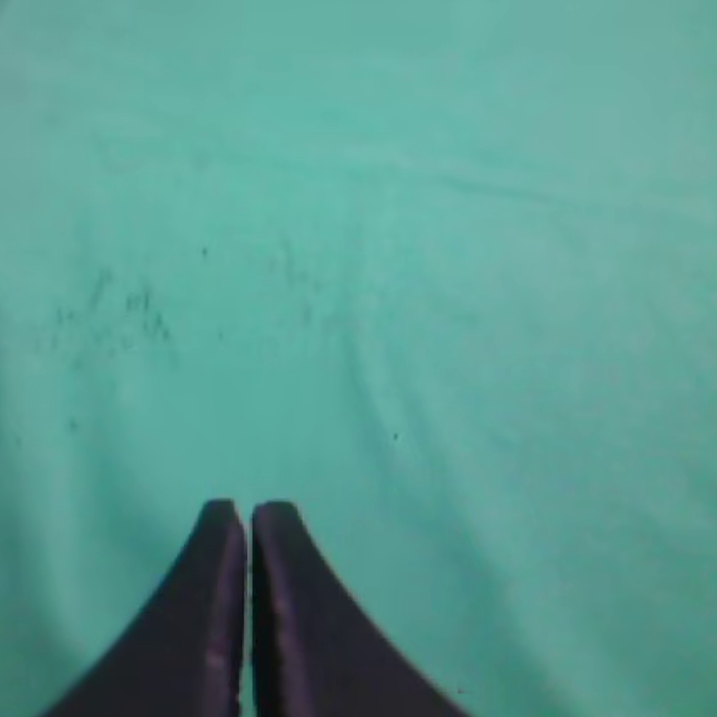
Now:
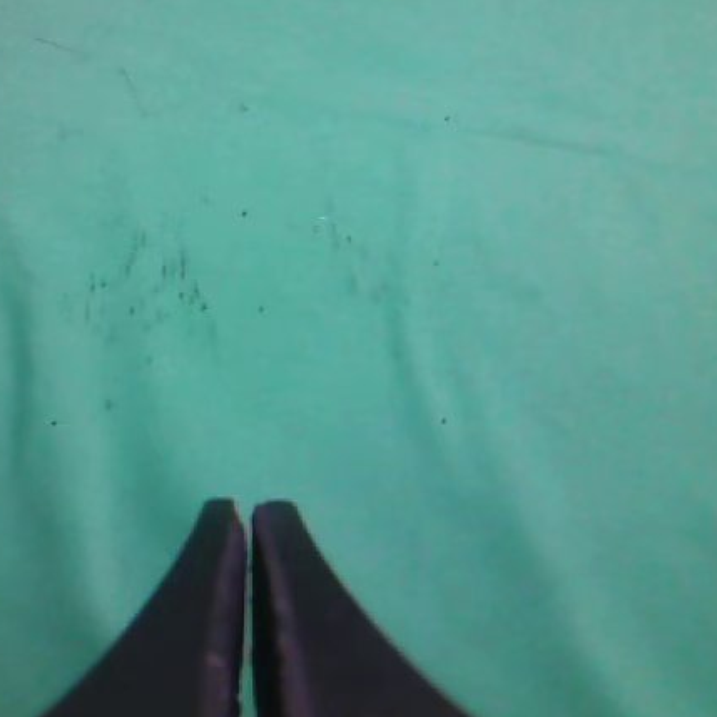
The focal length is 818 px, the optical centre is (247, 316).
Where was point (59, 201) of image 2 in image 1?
[28, 242]
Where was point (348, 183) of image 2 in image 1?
[301, 224]
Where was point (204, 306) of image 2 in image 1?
[167, 335]
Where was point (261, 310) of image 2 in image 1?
[221, 337]
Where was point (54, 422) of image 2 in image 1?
[20, 444]
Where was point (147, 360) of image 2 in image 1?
[112, 384]
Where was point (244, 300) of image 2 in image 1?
[205, 328]
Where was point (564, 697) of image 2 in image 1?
[518, 689]
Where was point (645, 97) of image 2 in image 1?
[565, 150]
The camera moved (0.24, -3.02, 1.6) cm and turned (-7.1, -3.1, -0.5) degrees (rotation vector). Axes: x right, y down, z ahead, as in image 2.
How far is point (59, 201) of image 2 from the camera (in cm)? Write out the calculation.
In image 1: (28, 242)
Lens distortion: small
With the camera's turn undone = (28, 242) rotated by (7.1, 3.1, 0.5) degrees = (72, 138)
Shift in y = 138 - 201 = -63 px
Pixels from centre = 138 - 316 = -178 px
Depth = (focal length × move down - pixels from centre × move ahead) / shift = (818 × (-3.02) - (-178) × 1.6) / (-63) = (-2470.36 - (-284.8)) / (-63) = -2185.56 / (-63) = 34.7 cm
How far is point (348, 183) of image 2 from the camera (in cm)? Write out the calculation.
In image 1: (301, 224)
Lens distortion: small
With the camera's turn undone = (301, 224) rotated by (7.1, 3.1, 0.5) degrees = (349, 119)
Shift in y = 119 - 183 = -64 px
Pixels from centre = 119 - 316 = -197 px
Depth = (focal length × move down - pixels from centre × move ahead) / shift = (818 × (-3.02) - (-197) × 1.6) / (-64) = (-2470.36 - (-315.2)) / (-64) = -2155.16 / (-64) = 33.7 cm
